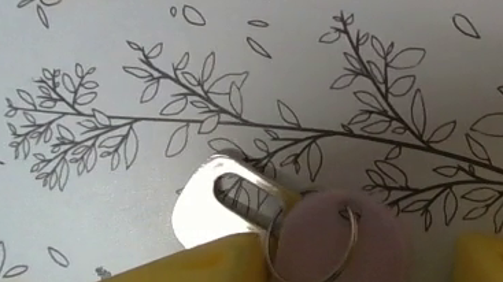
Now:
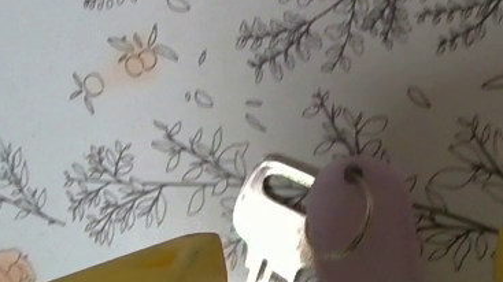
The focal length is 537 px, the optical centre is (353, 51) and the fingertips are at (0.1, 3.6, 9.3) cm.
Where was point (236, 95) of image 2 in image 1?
[236, 12]
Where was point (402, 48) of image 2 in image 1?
out of view
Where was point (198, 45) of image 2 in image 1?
out of view
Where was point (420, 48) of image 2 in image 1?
out of view
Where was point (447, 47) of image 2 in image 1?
out of view
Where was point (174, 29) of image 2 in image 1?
out of view
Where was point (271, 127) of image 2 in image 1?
[278, 54]
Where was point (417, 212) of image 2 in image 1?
[453, 164]
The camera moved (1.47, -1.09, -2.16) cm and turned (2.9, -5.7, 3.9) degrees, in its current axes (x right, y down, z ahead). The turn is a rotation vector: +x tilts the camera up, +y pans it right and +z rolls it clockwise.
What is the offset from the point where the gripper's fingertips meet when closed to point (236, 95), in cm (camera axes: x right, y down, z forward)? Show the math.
Same point in image 1: (236, 12)
Lens distortion: small
With the camera's turn undone = (236, 12) rotated by (-2.9, 5.7, -3.9) degrees = (290, 46)
Parallax in x = 290 - 236 = 54 px
Pixels from centre = 290 - 353 = -63 px
Depth = (focal length * move right - pixels from centre * move ahead) / parallax = (537 * 1.47 - (-63) * (-2.16)) / 54 = (789.39 - 136.08) / 54 = 653.31 / 54 = 12.1 cm
Right of the camera = (x - centre x) * depth / focal length = (236 - 353) * 12.1 / 537 = -2.6 cm
Down from the camera = (y - centre y) * depth / focal length = (95 - 51) * 12.1 / 537 = 1.0 cm
From the fingertips = (right, down, depth) - fingertips = (-2.6, 1.0, 12.1) - (0.1, 3.6, 9.3) = (-2.7, -2.6, 2.8) cm
Between the fingers? no
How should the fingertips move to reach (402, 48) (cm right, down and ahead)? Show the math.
Same point in image 1: out of view, so can't triangulate
Estimated depth ~ 11.4 cm
Right of the camera = (x - centre x) * depth / focal length = (402 - 353) * 11.4 / 537 = 1.0 cm
Down from the camera = (y - centre y) * depth / focal length = (48 - 51) * 11.4 / 537 = -0.1 cm
From the fingertips = (right, down, depth) - fingertips = (1.0, -0.1, 11.4) - (0.1, 3.6, 9.3) = (0.9, -3.7, 2.1) cm
Between the fingers? no
